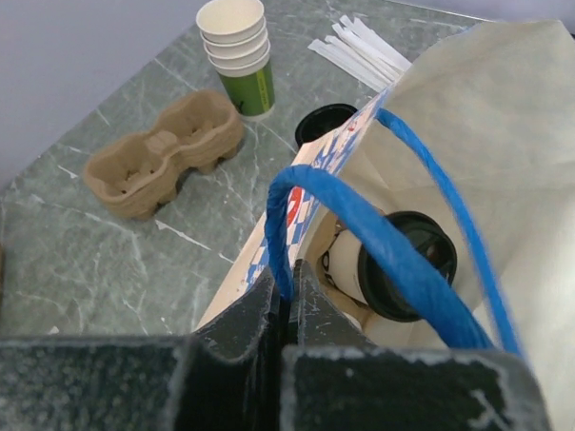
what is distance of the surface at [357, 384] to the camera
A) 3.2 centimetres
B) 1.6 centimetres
A
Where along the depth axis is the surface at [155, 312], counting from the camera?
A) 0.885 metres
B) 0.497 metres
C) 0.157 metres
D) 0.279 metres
B
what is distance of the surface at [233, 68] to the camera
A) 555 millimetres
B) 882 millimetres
A
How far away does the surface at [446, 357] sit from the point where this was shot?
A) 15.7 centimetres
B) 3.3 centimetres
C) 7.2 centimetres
B
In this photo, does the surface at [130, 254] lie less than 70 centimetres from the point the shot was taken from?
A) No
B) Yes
B
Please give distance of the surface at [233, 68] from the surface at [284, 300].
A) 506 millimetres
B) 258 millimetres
A
